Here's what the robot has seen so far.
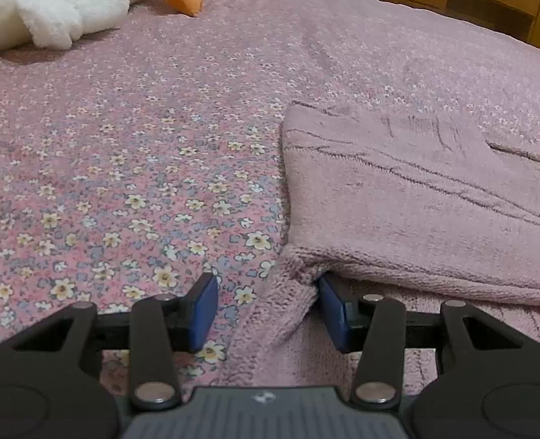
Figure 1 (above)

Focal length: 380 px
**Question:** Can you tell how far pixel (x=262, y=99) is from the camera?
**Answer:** 32.4 cm

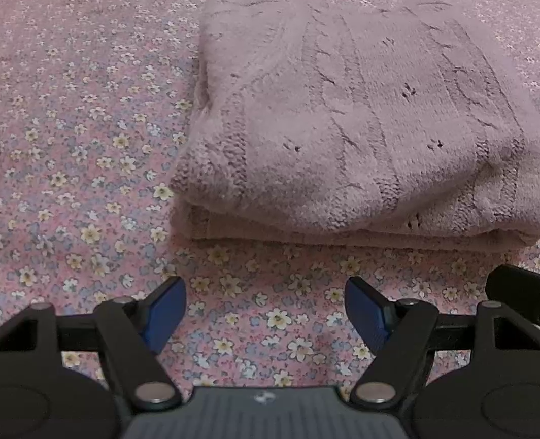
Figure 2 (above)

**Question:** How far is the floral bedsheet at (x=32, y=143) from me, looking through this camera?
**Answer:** 21.6 cm

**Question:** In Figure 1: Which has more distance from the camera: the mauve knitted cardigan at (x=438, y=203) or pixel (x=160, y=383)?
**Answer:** the mauve knitted cardigan at (x=438, y=203)

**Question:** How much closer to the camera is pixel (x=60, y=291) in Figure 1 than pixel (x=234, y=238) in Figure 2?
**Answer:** 5.0 cm

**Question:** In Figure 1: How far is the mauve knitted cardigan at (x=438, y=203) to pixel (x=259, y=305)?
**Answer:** 12.4 cm

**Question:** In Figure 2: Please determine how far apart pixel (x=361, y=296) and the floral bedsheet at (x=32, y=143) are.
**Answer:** 22.7 cm

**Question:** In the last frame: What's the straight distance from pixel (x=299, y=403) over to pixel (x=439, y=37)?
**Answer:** 23.0 cm

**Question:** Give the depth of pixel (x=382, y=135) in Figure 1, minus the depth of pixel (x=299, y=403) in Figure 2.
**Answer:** 22.3 cm

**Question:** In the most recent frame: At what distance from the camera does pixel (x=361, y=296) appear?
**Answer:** 11.9 cm

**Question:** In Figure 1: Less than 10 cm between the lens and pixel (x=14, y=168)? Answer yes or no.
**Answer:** no

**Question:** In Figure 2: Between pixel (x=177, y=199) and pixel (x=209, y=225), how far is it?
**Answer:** 3.3 cm

